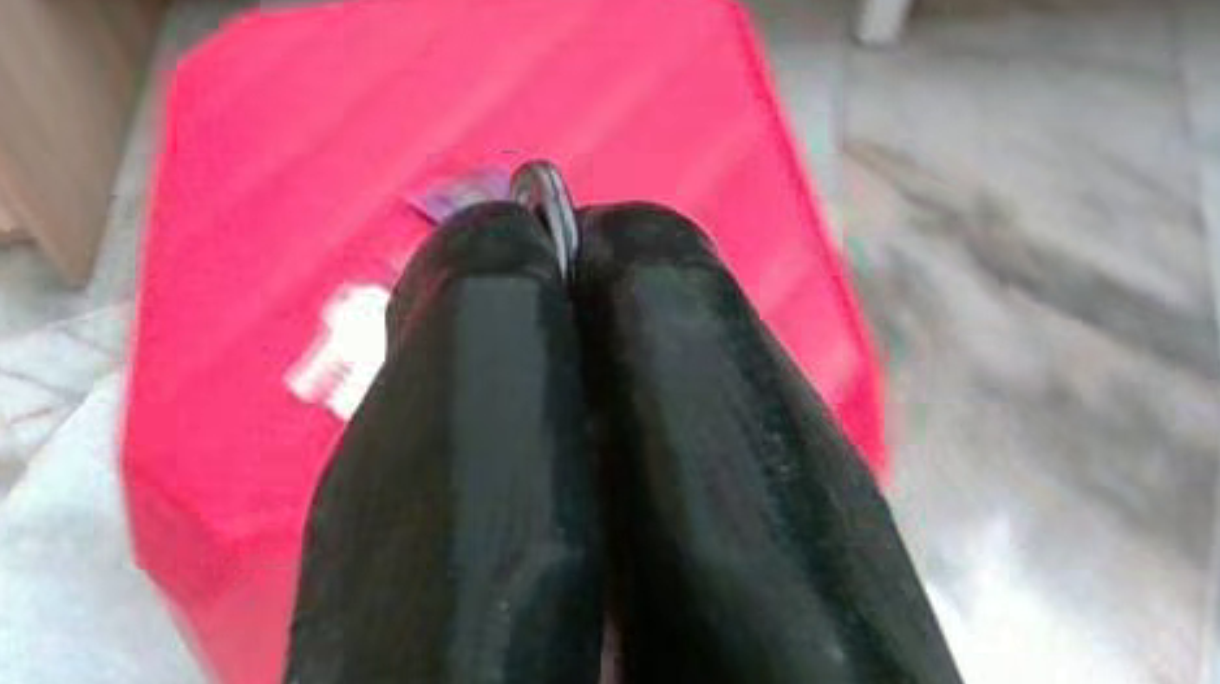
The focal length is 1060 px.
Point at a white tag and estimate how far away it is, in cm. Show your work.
Position in the image: (349, 344)
Opposite edges: (315, 404), (381, 286)
Size in the image = √((381 - 315)² + (404 - 286)²) = 135 px
True size ≈ 4.8 cm
Depth = focal length × true size / size in the image = 1060 × 4.8 / 135 = 37.7 cm
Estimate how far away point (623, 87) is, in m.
0.435
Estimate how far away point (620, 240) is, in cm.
8.0
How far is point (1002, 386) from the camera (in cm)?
83.2
